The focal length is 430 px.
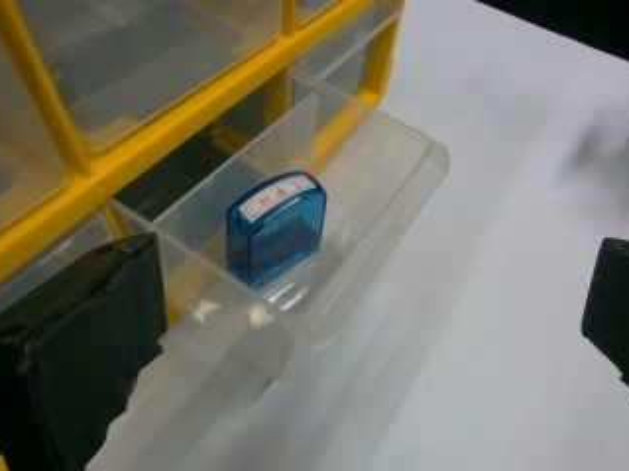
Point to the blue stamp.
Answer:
(276,228)

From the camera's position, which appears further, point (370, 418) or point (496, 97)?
point (496, 97)

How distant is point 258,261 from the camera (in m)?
0.213

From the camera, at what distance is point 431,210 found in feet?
1.029

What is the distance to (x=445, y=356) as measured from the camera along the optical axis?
0.249m

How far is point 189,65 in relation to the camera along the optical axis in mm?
169

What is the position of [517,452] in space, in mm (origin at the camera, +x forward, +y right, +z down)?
(221, 108, 116)

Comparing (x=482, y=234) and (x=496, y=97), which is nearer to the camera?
(x=482, y=234)

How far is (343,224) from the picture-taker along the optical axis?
298mm

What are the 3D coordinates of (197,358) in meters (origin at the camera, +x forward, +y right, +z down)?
(0.235, -0.063, 0.067)

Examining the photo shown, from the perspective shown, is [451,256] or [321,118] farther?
[451,256]

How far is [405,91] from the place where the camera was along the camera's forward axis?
397 millimetres

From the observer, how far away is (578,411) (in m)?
0.236

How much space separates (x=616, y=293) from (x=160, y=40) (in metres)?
0.155

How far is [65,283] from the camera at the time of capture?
0.070m

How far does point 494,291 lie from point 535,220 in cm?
8.0

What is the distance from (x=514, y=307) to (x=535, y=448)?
0.280 ft

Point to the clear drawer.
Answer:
(331, 226)

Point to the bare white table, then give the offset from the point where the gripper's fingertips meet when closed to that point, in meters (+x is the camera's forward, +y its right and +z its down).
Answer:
(508, 324), offset (0.152, 0.108, 0.049)
